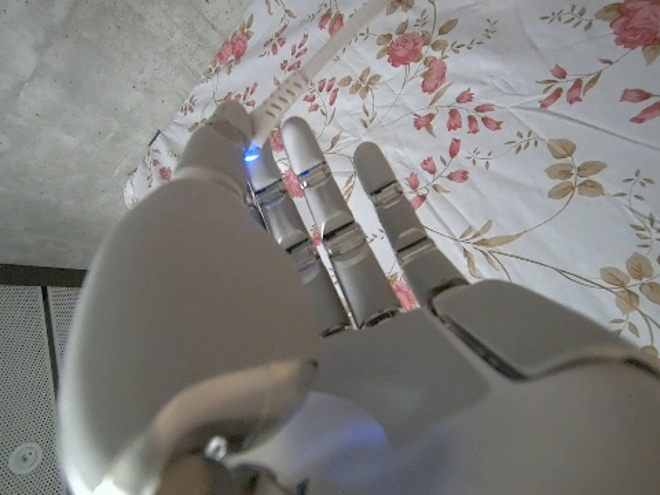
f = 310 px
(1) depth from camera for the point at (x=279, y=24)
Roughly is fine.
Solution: ~0.60 m.
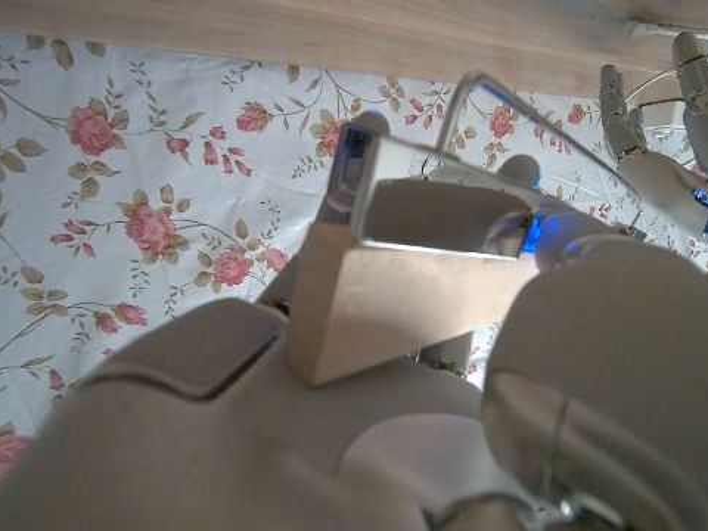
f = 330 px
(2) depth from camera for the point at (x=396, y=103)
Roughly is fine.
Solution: ~0.52 m.
